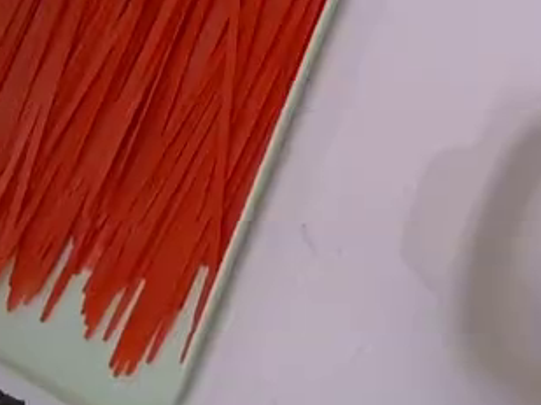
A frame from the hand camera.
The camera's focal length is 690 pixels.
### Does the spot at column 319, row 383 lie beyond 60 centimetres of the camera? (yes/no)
No

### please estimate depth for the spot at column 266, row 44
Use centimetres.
Its depth is about 36.9 centimetres.

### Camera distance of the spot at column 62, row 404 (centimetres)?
Roughly 39.0 centimetres.

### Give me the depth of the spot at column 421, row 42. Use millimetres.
Somewhere near 344 millimetres.

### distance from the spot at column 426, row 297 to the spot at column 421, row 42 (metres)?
Just about 0.129 metres.

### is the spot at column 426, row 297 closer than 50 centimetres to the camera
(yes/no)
Yes

